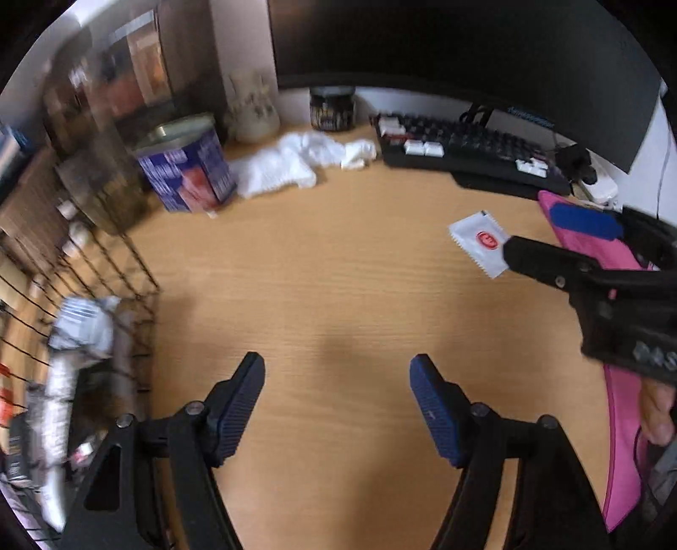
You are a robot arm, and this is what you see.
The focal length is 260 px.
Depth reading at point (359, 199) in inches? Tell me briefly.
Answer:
The camera is 9.4in from point (359, 199).
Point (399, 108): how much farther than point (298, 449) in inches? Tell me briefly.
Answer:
by 7.6in
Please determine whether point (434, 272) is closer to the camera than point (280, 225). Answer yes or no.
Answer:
Yes
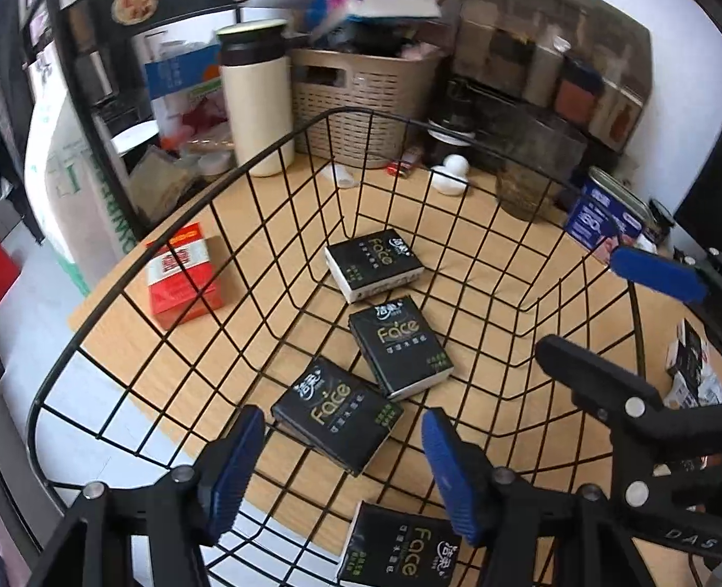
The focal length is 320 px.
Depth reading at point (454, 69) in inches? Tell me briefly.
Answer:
The camera is 12.2in from point (454, 69).
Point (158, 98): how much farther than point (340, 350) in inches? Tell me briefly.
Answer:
by 6.4in
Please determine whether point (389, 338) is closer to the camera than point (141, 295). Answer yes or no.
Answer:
Yes
